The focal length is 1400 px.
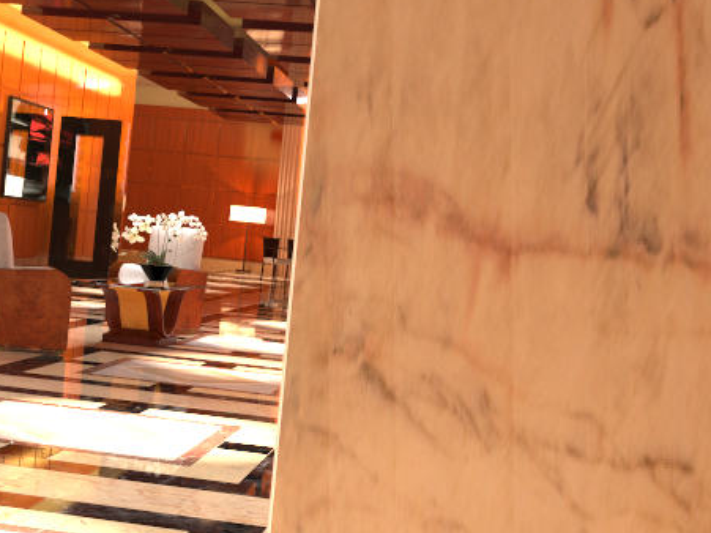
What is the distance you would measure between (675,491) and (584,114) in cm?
23

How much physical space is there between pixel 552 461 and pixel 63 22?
53.6 feet

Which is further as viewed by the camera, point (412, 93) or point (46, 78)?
point (46, 78)

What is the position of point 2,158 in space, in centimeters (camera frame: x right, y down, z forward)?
(-498, -152, 1933)

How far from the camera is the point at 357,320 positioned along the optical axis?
2.92 feet

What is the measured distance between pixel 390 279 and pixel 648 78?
20 centimetres

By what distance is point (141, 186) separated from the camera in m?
33.0

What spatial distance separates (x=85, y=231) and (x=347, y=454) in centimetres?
2352

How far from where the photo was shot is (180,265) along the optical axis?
12921mm

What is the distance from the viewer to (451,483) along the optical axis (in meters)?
0.89

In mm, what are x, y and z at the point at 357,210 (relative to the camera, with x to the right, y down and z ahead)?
(0, -36, 888)

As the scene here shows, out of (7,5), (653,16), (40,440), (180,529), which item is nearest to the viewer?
(653,16)

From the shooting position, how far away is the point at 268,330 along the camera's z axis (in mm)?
14255

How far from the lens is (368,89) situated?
2.91 feet

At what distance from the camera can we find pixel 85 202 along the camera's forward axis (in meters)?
23.8

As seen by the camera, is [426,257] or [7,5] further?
[7,5]

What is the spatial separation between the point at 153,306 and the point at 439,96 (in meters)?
10.3

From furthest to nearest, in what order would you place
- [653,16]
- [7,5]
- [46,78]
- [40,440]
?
[46,78] > [7,5] > [40,440] > [653,16]

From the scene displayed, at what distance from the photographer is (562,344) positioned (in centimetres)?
88

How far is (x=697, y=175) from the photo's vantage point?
870 mm

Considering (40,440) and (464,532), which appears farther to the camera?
(40,440)

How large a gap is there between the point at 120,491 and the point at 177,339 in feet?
22.6

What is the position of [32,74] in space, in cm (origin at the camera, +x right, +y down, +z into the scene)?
(-478, -284, 2027)
